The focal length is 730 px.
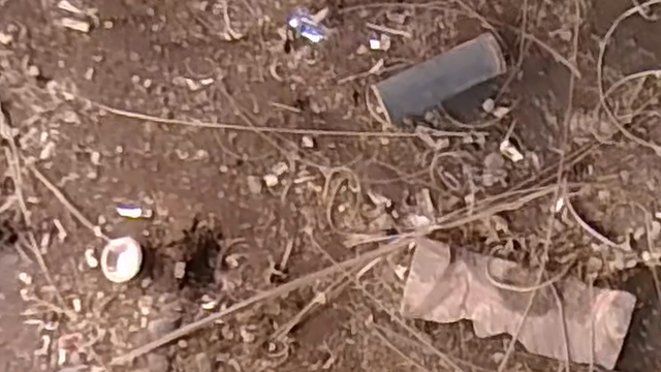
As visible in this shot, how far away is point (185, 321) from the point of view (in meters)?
1.015

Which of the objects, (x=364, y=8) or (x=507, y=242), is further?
(x=364, y=8)

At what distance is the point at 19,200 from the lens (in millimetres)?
1090

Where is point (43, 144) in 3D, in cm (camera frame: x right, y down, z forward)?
(-40.6, -5.7, 110.4)

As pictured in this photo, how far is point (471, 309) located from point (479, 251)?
0.269 ft

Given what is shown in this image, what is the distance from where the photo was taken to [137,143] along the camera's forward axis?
42.56 inches

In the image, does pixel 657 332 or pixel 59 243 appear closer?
pixel 657 332

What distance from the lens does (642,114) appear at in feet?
3.163

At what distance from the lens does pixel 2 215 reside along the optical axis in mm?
1091

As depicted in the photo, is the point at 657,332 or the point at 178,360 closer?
the point at 657,332

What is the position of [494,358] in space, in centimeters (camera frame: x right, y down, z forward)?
(21.7, 22.9, 94.0)

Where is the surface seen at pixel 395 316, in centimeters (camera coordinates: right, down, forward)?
(8.8, 17.7, 97.6)

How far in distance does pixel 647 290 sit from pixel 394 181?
373mm

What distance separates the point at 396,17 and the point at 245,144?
28.0 cm

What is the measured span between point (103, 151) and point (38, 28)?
0.210m

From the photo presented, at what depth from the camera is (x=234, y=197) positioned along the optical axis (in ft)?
3.443

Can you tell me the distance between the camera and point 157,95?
1.091 meters

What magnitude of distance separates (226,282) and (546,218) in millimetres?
451

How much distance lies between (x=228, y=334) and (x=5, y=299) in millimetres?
325

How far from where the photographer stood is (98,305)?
1.043 metres

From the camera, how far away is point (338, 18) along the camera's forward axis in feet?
3.492
